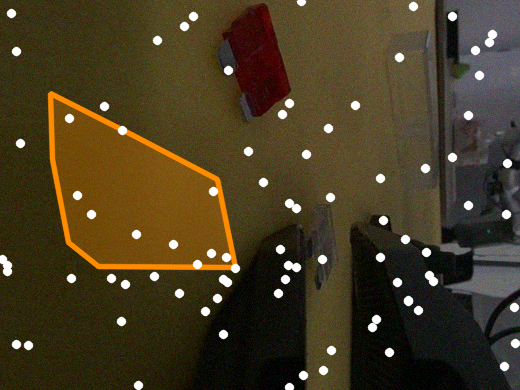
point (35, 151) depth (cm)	4.6
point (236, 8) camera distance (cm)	8.5
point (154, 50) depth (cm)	6.3
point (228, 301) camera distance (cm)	7.5
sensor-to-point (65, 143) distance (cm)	4.9
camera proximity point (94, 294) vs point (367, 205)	point (94, 294)
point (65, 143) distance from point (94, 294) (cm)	2.0
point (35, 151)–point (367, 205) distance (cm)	15.4
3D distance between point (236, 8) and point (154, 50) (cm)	3.0
